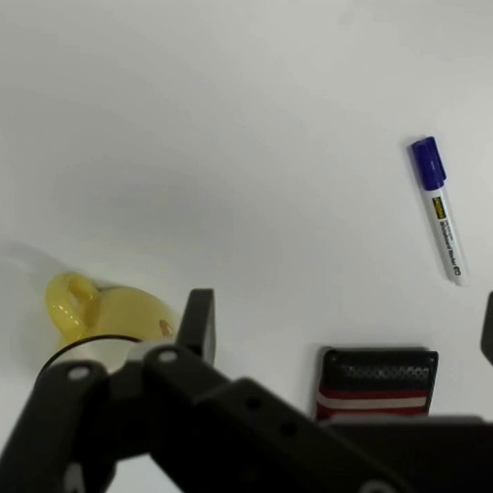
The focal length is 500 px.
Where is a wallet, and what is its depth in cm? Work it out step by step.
Position in the image: (375, 372)
Edge pixels: (316, 383), (434, 383)
Apparent span = 434 - 316 = 118 px
Physical span ~ 10.8 cm
Depth = focal length * physical span / apparent span = 500 * 10.8 / 118 = 45.8 cm
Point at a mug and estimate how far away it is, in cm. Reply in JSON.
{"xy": [129, 311], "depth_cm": 35.3}
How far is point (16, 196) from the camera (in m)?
0.357
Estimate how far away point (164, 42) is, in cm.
33.5
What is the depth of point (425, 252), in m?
0.424
